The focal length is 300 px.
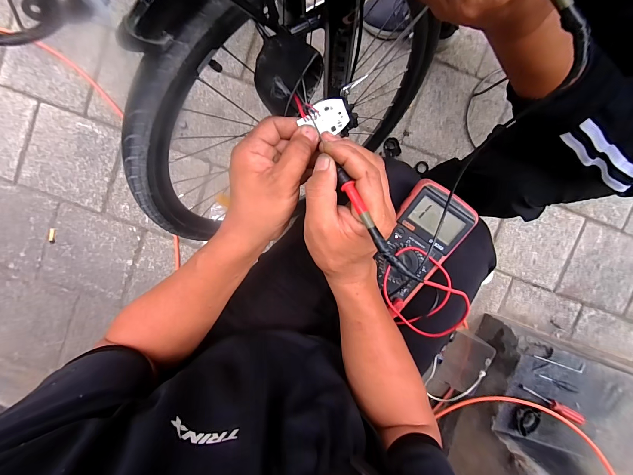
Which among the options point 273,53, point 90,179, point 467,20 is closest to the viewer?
point 467,20

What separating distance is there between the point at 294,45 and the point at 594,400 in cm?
105.5

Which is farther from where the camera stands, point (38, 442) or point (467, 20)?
point (467, 20)

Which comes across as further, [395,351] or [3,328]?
[3,328]

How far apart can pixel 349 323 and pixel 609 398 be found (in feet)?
2.878

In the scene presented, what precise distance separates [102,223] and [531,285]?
4.222ft

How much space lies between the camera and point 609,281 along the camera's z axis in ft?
2.978

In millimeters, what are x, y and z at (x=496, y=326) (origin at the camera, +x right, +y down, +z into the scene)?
(515, 253, 846)

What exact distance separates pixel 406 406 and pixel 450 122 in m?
0.791

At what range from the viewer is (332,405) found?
0.312 m

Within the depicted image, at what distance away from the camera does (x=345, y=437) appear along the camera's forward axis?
0.288m

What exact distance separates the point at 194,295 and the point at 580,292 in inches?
43.89

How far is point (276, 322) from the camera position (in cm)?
42.3

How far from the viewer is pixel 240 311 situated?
44.6 centimetres

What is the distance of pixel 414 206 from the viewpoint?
1.218 ft

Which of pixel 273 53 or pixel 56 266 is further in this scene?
pixel 56 266

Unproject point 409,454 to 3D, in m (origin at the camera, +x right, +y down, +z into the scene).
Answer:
(0.096, 0.225, 0.307)

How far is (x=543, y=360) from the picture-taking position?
0.759 m

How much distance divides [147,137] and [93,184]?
663 millimetres

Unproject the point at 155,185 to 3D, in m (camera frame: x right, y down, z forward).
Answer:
(-0.235, -0.076, 0.433)

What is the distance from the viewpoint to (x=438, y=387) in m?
0.924

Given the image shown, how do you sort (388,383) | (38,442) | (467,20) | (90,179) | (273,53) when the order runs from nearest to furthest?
1. (38,442)
2. (467,20)
3. (273,53)
4. (388,383)
5. (90,179)

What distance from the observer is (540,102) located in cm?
31.4
